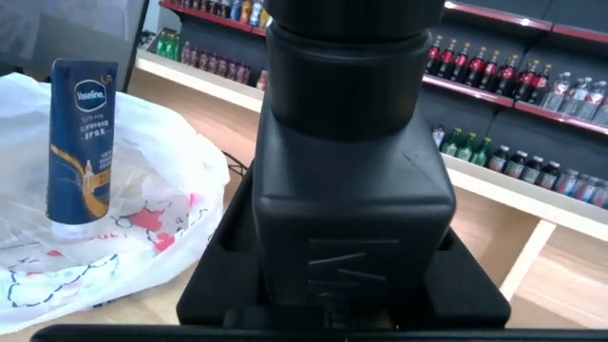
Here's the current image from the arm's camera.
Which of these is closer to the viewer: the blue tube or the bottle at x=459, y=74?
Answer: The blue tube
Next: overall length of the blue tube. (Unit: inches)
Answer: Roughly 8 inches
